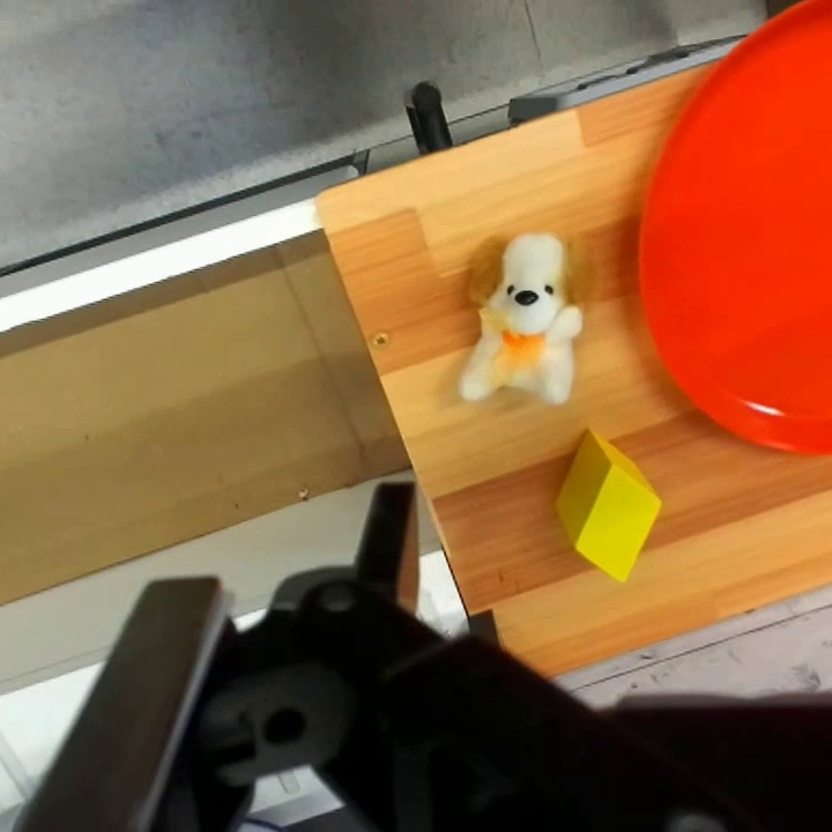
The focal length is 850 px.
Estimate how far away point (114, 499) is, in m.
0.447
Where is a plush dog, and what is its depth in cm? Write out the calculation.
Location: (529, 275)
Endpoints: (519, 387), (532, 234)
Apparent size = √((532 - 519)² + (387 - 234)²) = 154 px
True size ≈ 5.8 cm
Distance = focal length · true size / apparent size = 850 · 5.8 / 154 = 32.0 cm
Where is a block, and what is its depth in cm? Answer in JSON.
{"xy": [606, 498], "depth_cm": 33.2}
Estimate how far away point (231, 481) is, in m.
0.451
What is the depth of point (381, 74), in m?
0.809
